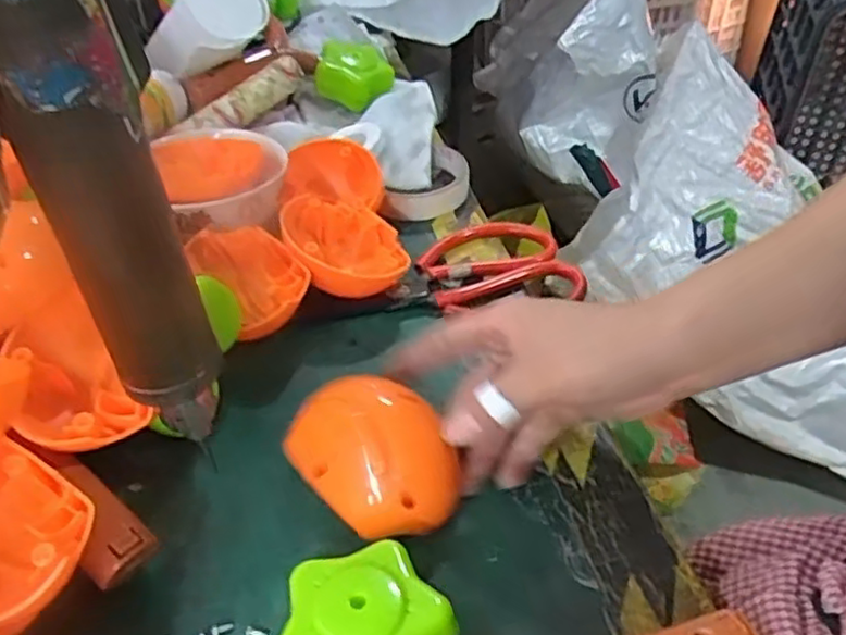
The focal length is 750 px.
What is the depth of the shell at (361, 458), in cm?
35.5
